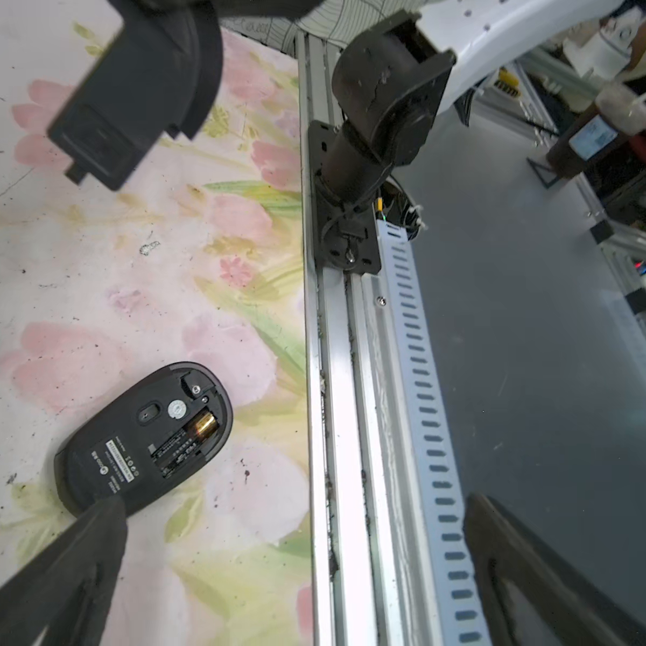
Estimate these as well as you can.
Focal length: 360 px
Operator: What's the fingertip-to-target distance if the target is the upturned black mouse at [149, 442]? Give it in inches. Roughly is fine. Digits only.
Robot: 5
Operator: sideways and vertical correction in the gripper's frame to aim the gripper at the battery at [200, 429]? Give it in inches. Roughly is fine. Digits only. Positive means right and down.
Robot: [-2, 3]
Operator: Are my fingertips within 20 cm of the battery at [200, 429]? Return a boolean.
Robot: true
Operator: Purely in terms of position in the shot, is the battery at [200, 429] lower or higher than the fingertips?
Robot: higher
